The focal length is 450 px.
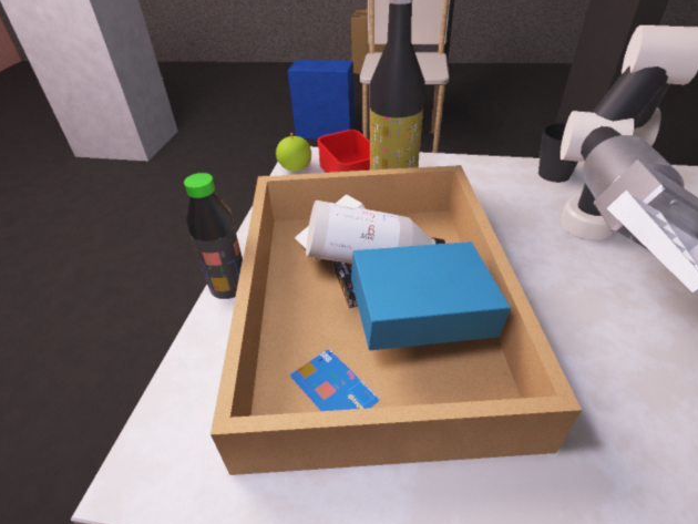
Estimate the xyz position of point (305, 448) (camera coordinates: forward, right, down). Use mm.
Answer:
(379, -37, 158)

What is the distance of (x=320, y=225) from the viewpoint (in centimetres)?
49.6

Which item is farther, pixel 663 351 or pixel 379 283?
pixel 663 351

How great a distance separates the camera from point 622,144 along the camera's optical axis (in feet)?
1.363

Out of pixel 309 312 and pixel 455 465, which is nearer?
pixel 455 465

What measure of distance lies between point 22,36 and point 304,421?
2.750 metres

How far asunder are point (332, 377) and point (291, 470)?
0.103 meters

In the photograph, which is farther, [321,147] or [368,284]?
[321,147]

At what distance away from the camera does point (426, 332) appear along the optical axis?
0.444 m

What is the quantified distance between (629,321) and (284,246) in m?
0.450

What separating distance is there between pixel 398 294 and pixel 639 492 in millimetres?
267

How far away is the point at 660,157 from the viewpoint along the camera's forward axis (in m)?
0.390

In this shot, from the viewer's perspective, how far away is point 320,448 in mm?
381

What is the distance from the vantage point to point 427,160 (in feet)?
2.719

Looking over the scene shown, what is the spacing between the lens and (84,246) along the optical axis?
6.610 feet

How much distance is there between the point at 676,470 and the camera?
0.398 m

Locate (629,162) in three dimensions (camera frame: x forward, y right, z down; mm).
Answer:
(389, 243, -86)
